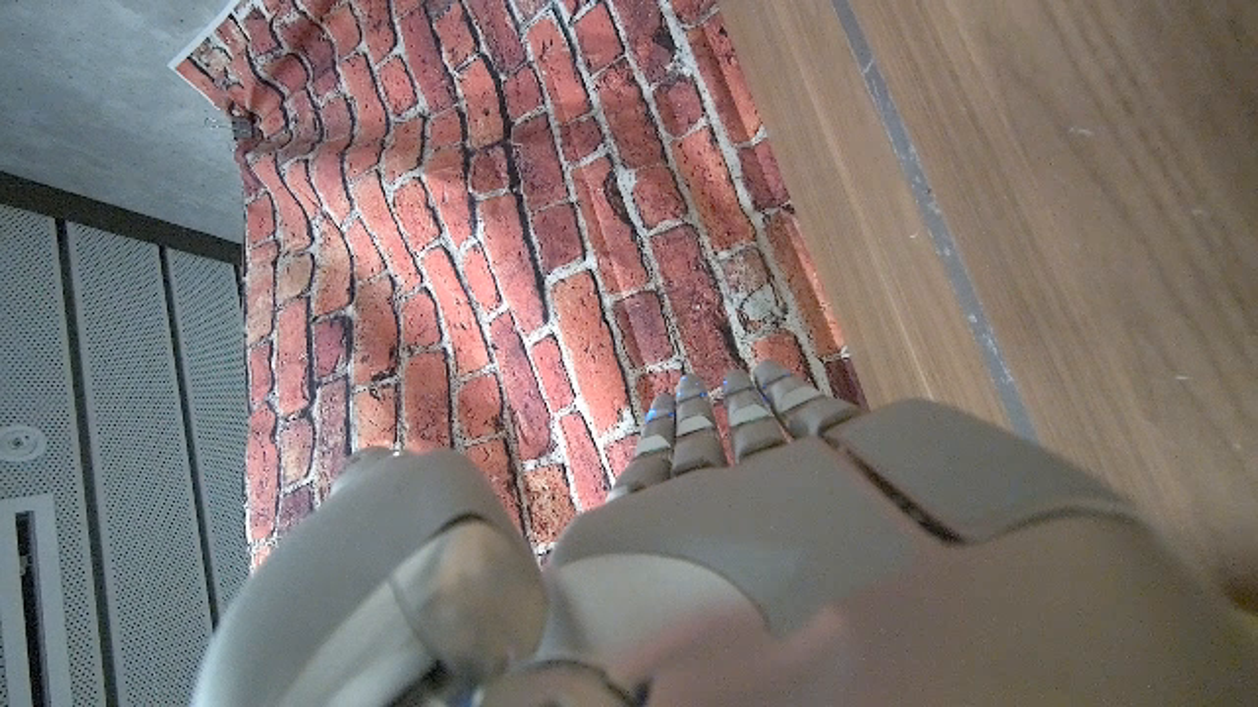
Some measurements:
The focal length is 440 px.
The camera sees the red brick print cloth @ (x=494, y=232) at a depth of 58.4 cm.
